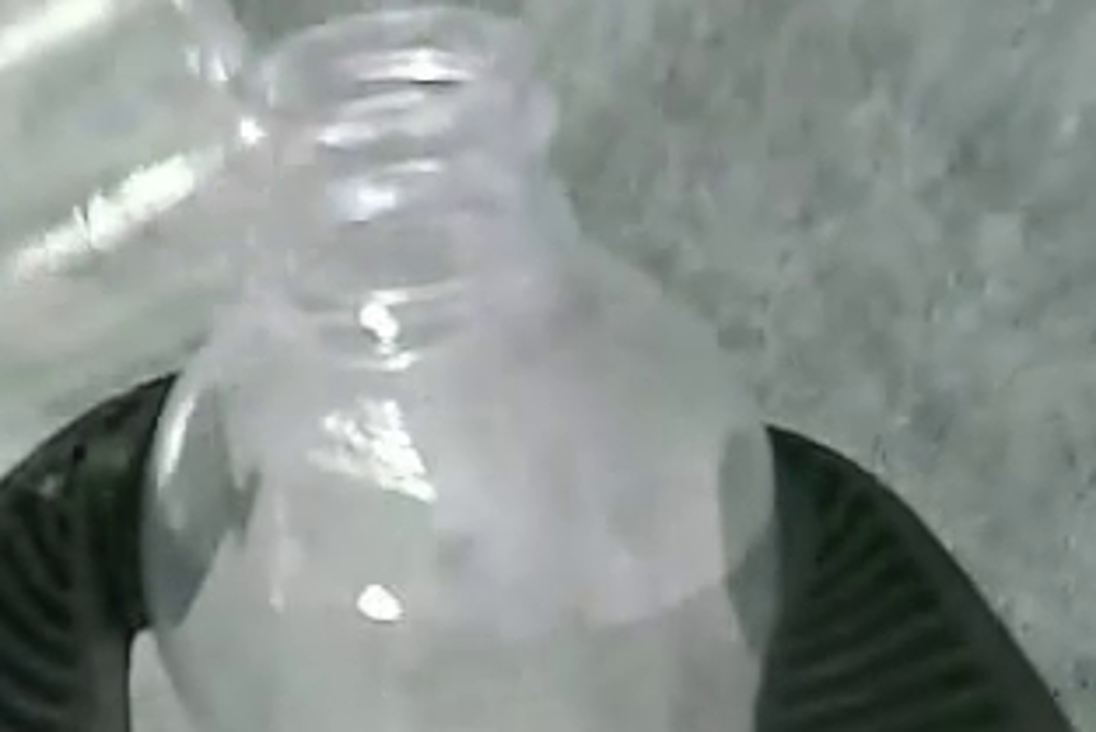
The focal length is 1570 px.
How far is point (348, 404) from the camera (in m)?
0.118
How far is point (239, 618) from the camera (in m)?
0.116
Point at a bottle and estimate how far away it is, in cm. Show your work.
Pixel: (456, 527)
Edges: (148, 520), (768, 520)
Size in the image = 768 − 148 = 620 px
Actual size ≈ 4.7 cm
Distance = focal length × actual size ÷ size in the image = 1570 × 4.7 ÷ 620 = 11.9 cm
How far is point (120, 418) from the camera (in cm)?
12.6
